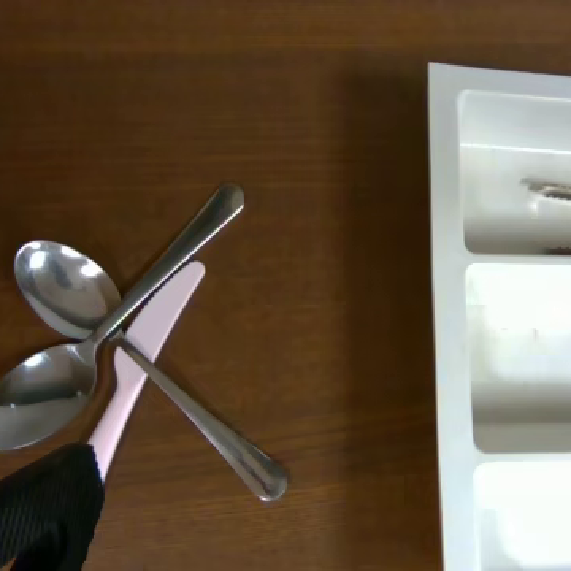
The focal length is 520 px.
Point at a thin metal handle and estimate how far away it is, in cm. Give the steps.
Location: (262, 475)
Edges: (126, 338), (282, 493)
Apparent size = √((282 − 126)² + (493 − 338)²) = 220 px
True size ≈ 12.2 cm
Depth = focal length × true size / apparent size = 520 × 12.2 / 220 = 28.8 cm
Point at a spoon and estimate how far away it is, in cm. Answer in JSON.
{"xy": [37, 398], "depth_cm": 26.5}
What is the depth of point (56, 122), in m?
0.32
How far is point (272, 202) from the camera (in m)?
0.32
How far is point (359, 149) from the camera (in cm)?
33.4
